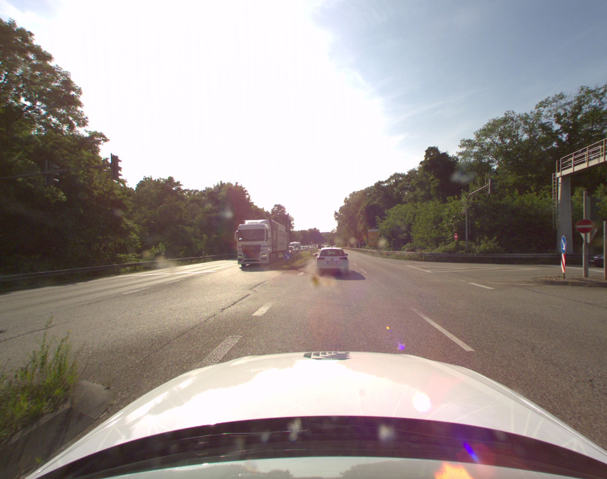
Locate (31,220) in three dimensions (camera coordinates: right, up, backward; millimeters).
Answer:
(-18928, 1301, -21251)

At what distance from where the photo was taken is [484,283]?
10.6 metres

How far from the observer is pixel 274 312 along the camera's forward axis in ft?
21.7

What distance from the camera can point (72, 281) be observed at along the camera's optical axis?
18006 millimetres

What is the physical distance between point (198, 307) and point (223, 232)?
179 feet

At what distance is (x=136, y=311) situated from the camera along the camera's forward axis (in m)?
7.30

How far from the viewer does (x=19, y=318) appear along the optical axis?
743 cm

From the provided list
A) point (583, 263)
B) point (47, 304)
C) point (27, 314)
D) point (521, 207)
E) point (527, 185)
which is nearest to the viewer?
point (27, 314)

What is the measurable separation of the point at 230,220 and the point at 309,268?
1525 inches

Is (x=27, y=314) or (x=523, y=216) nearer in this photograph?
(x=27, y=314)

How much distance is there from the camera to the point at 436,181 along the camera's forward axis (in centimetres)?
4821

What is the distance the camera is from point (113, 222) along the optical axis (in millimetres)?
25818

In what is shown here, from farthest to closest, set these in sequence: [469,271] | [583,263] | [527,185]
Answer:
[527,185]
[583,263]
[469,271]

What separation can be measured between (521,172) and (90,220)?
2284 inches

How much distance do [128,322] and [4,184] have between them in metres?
20.1

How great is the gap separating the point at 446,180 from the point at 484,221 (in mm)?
26419

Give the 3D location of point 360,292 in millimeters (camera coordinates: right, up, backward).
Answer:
(1852, -1694, -8971)

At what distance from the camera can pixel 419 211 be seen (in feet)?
142

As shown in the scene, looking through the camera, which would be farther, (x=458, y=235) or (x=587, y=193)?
(x=587, y=193)

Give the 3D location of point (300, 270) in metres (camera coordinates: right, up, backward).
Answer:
(-0.11, -1.86, -16.90)

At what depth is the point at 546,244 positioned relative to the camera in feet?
78.8

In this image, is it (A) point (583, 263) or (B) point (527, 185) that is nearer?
(A) point (583, 263)

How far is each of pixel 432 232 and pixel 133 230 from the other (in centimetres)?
3093
